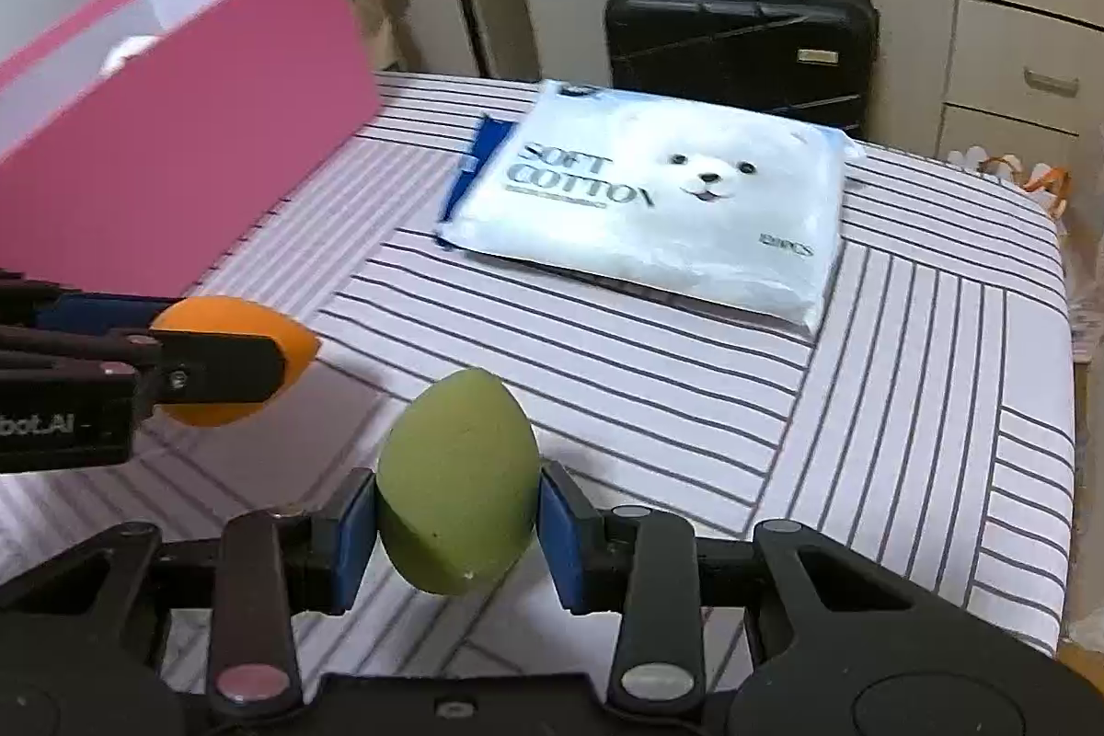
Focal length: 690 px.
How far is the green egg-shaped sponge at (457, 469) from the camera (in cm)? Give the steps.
True size ≈ 4.5 cm
Edge pixels: (457, 372), (457, 593)
Size in pixels = 593 − 372 = 221 px
Distance = focal length × true size / size in pixels = 690 × 4.5 / 221 = 14.0 cm
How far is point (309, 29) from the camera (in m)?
0.32
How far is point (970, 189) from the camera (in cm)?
23.9
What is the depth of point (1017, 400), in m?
0.17
